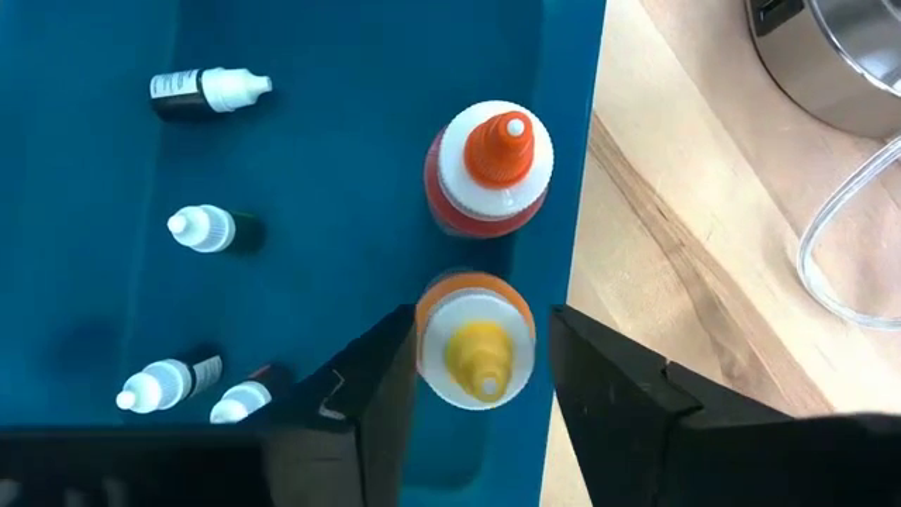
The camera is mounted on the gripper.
Q: Toward the bottle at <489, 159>: does the blue tray at <307, 161> go closer to the camera or farther from the camera?
A: closer
Q: Taking the blue tray at <307, 161> as reference, does the bottle lie to the right or left of it in the picture?
A: right
Q: Which way in the image should the gripper move, vertically, to back off from the blue tray at <307, 161>? Reply with up or down.
A: down
